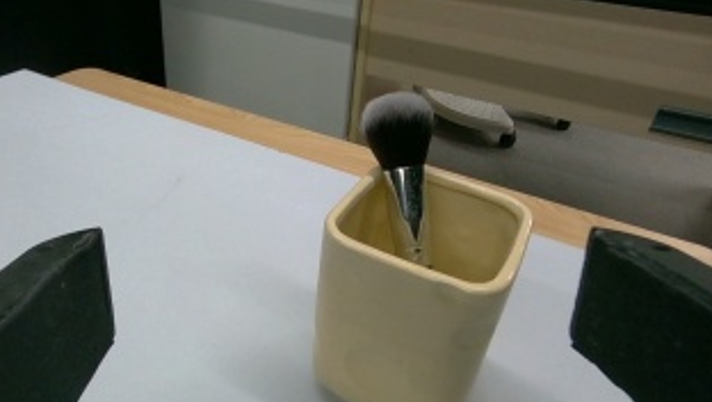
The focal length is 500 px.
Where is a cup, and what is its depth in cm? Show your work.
Position in the image: (421, 304)
Edges: (323, 258), (494, 328)
Size in pixels = sqrt((494 - 323)^2 + (328 - 258)^2) = 185 px
Actual size ≈ 7.5 cm
Depth = focal length * actual size / size in pixels = 500 * 7.5 / 185 = 20.3 cm
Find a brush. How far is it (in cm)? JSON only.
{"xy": [402, 163], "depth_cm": 24.0}
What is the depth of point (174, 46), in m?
1.897
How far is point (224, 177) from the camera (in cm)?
45.6
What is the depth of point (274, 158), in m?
0.486
